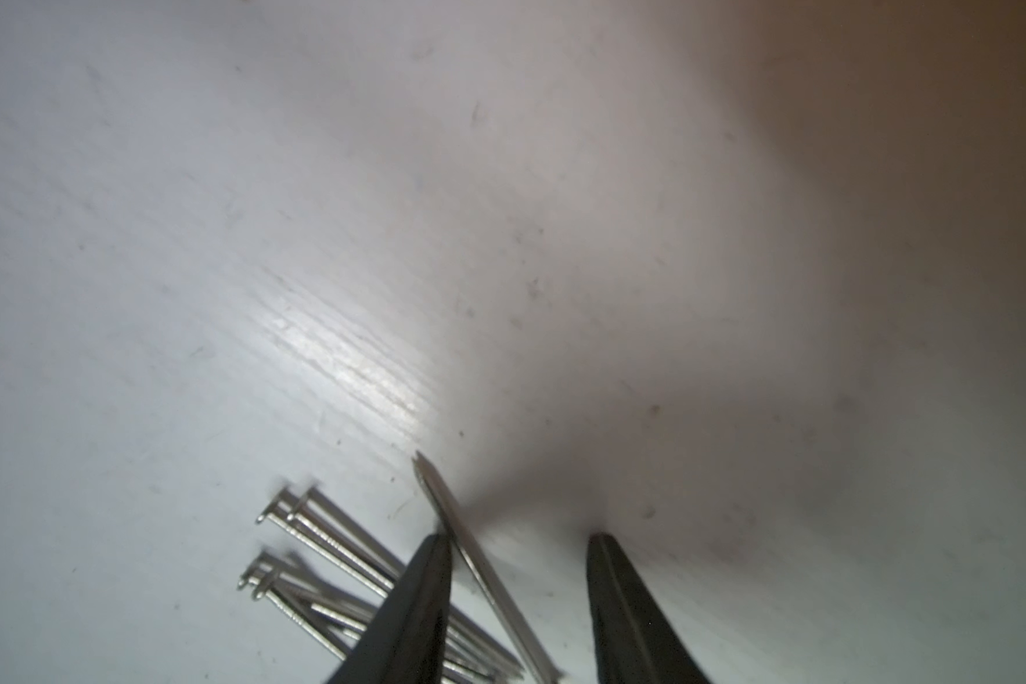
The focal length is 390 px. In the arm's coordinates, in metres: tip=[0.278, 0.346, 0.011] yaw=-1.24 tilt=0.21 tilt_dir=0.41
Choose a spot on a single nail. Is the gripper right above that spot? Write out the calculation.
Single nail: at (483, 567)
Going straight down, the gripper lands at: (518, 554)
Offset right in the picture ≈ -0.009 m
Offset up in the picture ≈ -0.003 m
Picture right, in the arm's axes = (cos(yaw), sin(yaw)) = (cos(-1.24), sin(-1.24)) = (0.325, -0.946)
Picture up, in the arm's axes = (-sin(yaw), cos(yaw)) = (0.946, 0.325)
Move = offset right × picture right + offset up × picture up = -0.009 × (0.325, -0.946) + (-0.003) × (0.946, 0.325) = (-0.006, 0.008) m
Goal = tip + move = (0.278, 0.346) + (-0.006, 0.008) = (0.272, 0.354) m
Distance to move = √((-0.006)² + 0.008²) = 0.010 m
Lined up (within 0.02 m)? 0.010 < 0.02, so yes
